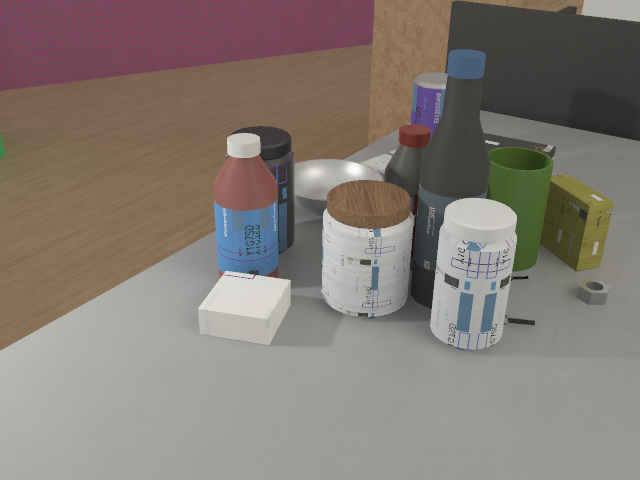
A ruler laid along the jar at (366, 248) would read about 12.6 centimeters.
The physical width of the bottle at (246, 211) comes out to 5.8 centimeters.
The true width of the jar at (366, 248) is 7.8 centimeters.
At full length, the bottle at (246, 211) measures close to 13.2 centimeters.
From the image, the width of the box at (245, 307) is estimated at 7.3 centimeters.
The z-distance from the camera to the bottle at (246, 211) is 65.7 centimeters.
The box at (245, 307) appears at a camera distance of 62.1 centimeters.
